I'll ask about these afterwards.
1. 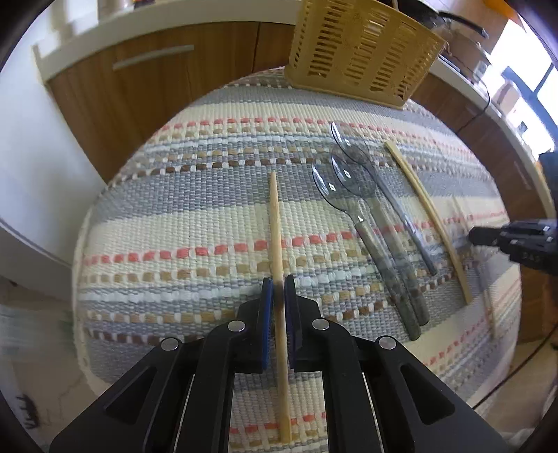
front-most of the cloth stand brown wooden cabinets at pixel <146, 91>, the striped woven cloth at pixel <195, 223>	the striped woven cloth
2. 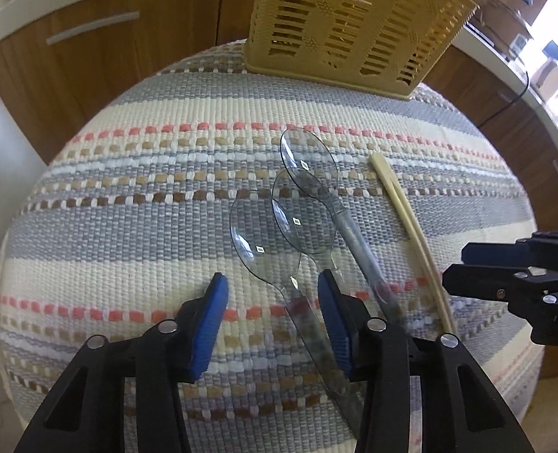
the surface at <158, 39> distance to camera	24 cm
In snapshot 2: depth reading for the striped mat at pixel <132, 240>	13 cm
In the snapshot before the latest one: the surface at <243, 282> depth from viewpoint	13 cm
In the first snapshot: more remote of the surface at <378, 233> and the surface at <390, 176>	the surface at <390, 176>
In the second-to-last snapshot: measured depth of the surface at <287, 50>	27 cm
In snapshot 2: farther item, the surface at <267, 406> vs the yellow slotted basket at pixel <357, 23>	the yellow slotted basket at pixel <357, 23>
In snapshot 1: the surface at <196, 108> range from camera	18 cm
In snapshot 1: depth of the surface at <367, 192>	17 cm
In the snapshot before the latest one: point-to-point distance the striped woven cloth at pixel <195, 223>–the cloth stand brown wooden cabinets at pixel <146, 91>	33 cm
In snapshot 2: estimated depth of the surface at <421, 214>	17 cm
